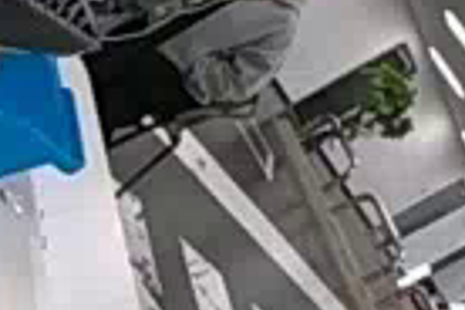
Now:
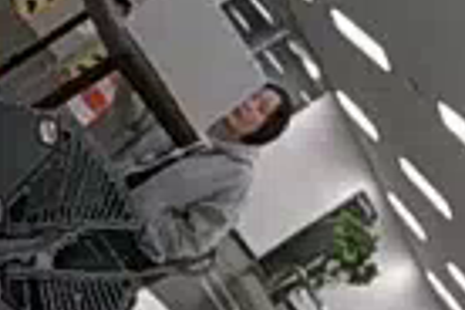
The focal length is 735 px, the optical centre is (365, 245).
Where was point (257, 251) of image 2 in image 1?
[293, 96]
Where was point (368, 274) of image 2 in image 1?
[403, 128]
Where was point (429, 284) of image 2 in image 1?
[463, 143]
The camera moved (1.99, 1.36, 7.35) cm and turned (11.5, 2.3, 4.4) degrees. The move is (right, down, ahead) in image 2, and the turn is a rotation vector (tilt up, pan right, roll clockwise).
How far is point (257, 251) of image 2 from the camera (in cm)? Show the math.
In image 1: (293, 96)
Lens distortion: small
Corrected for the turn = (293, 96) rotated by (-11.5, -2.3, -4.4) degrees = (259, 252)
Shift in x = 259 - 257 = 2 px, too small to triangulate
Depth by eye ≈ 827.4 cm
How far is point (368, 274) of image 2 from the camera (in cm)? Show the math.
In image 1: (403, 128)
Lens distortion: small
Corrected for the turn = (403, 128) rotated by (-11.5, -2.3, -4.4) degrees = (370, 275)
Shift in x = 370 - 368 = 2 px, too small to triangulate
Depth by eye ≈ 832.9 cm
